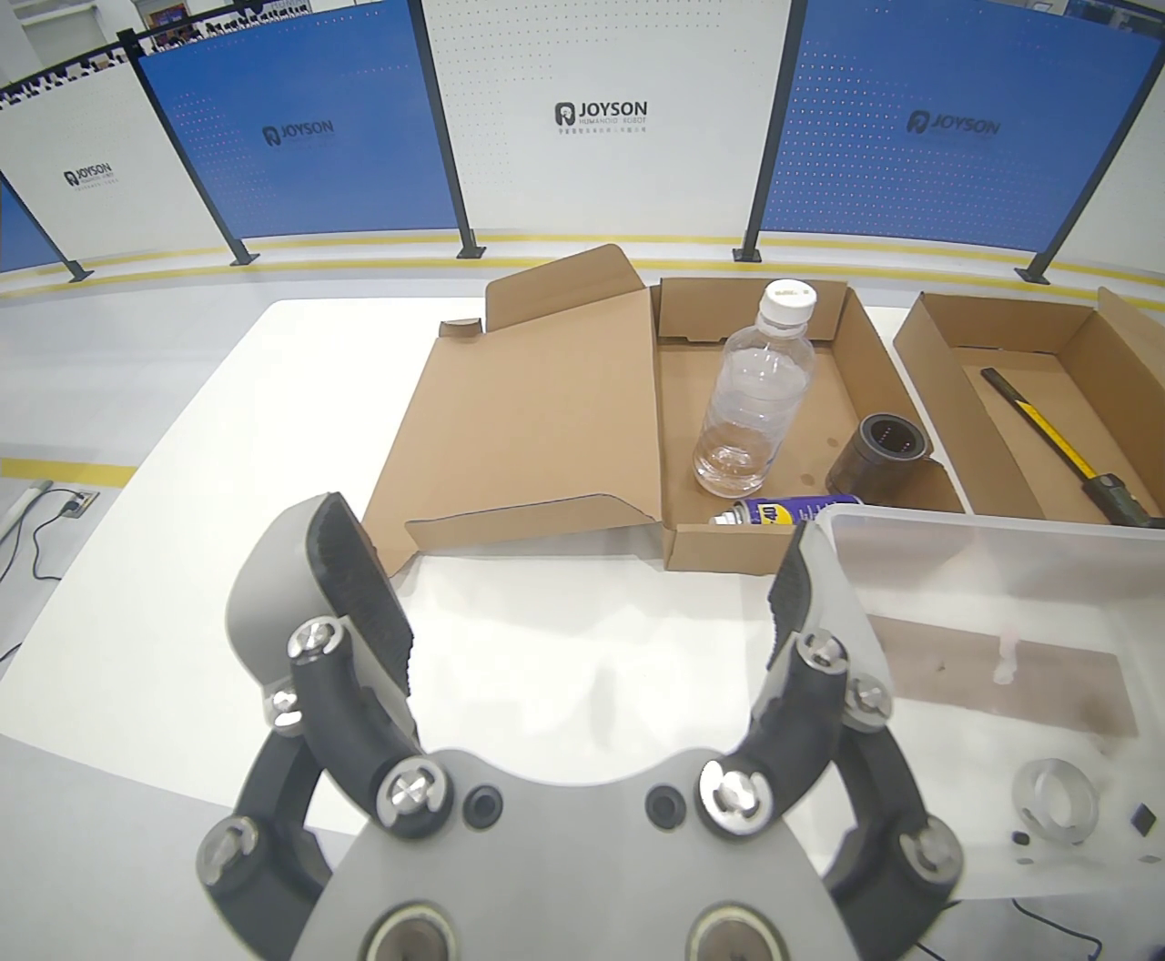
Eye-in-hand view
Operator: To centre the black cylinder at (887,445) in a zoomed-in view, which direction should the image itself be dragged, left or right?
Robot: left
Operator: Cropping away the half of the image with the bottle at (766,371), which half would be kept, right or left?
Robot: left
